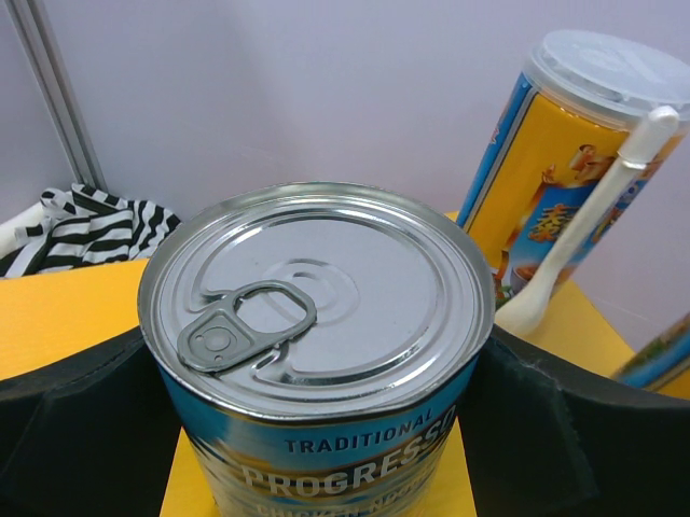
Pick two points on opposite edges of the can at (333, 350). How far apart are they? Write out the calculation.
Actual size ~ 6.7 cm
Opposite edges: (151, 350), (479, 350)
Apparent size = 479 - 151 = 328 px
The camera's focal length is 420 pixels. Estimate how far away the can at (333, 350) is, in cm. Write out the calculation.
Distance from the camera = focal length * actual size / apparent size = 420 * 6.7 / 328 = 8.6 cm
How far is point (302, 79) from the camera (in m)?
0.44
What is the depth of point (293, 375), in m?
0.08
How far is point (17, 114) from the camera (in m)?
0.59
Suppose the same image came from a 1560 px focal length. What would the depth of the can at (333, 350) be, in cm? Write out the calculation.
Distance from the camera = focal length * actual size / apparent size = 1560 * 6.7 / 328 = 31.9 cm
